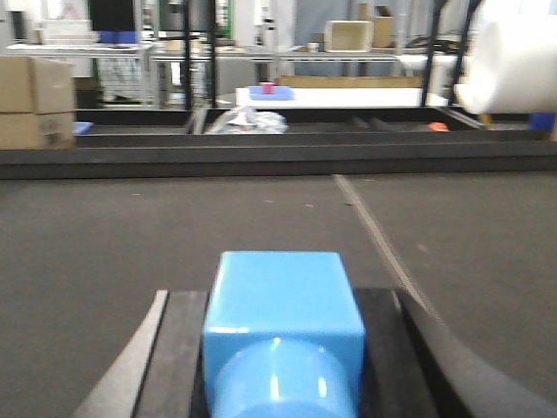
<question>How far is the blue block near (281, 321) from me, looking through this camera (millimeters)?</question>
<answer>93 millimeters</answer>
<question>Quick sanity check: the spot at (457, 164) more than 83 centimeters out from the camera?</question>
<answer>yes</answer>
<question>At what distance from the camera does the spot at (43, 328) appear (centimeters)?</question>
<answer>63.2 centimeters</answer>
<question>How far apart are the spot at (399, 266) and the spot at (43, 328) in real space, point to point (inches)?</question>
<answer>20.5 inches</answer>
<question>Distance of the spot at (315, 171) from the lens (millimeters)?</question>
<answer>1147 millimeters</answer>
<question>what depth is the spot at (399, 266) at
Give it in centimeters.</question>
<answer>78.5 centimeters</answer>
